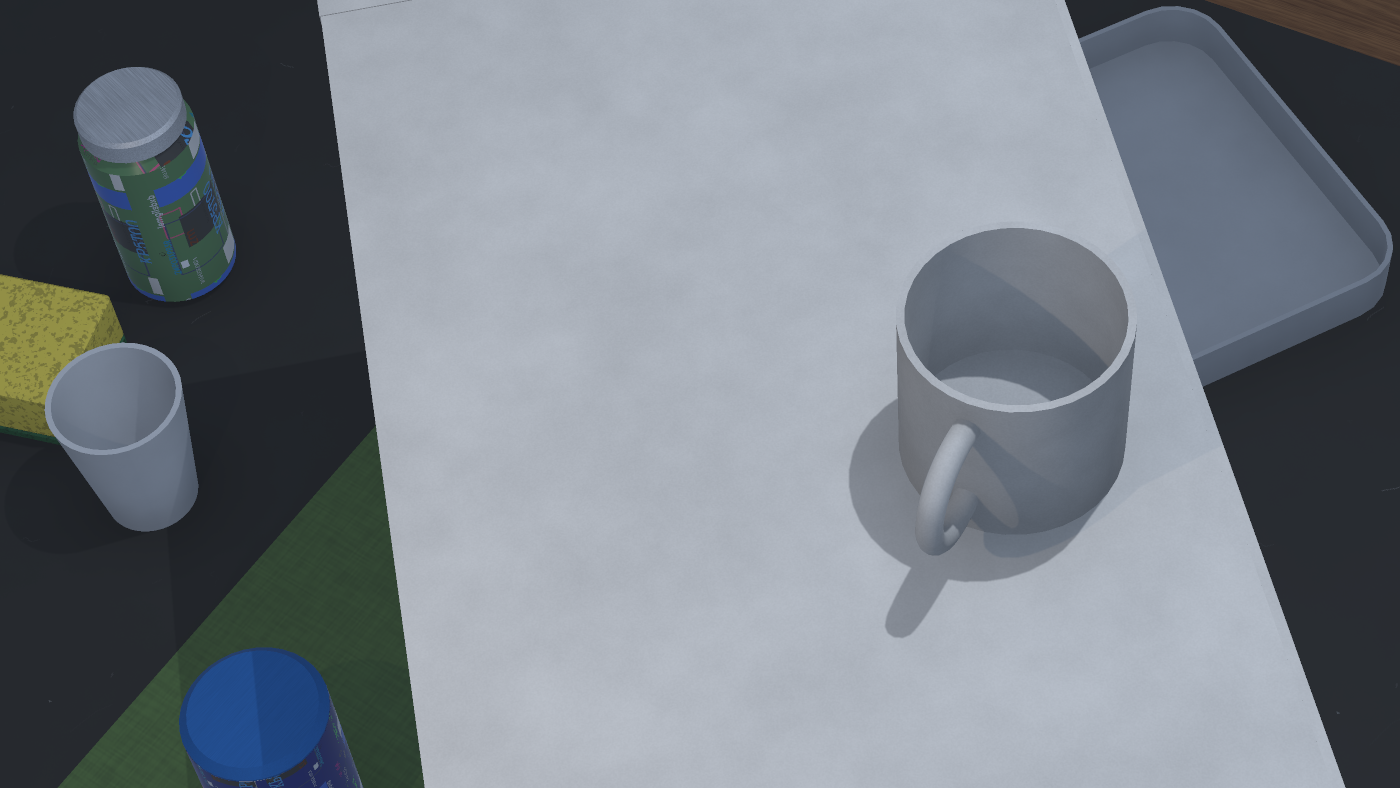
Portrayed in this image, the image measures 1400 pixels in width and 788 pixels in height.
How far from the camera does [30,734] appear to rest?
1.348m

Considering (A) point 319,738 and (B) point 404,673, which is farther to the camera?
(B) point 404,673

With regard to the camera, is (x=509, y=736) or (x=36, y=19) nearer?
(x=509, y=736)

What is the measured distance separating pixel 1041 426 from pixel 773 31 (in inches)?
10.94

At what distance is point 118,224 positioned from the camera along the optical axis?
4.744 feet

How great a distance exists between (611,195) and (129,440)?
16.27 inches

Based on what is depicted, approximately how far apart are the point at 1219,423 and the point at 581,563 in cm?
49.7

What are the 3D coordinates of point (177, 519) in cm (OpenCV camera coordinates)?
(-26.6, 6.4, 141.3)

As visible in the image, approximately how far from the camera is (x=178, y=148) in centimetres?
141.2

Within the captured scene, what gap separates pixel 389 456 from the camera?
1.049 m

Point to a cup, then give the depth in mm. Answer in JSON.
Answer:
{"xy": [122, 414], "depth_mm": 1410}

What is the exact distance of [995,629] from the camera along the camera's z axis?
0.986m

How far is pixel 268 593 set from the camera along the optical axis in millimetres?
1383

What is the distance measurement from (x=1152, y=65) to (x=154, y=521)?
0.599 m

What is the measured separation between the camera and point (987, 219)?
1.095m

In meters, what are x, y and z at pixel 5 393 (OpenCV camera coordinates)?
(-0.355, 0.000, 1.421)

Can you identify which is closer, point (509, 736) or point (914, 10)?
point (509, 736)

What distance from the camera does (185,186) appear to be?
4.689ft
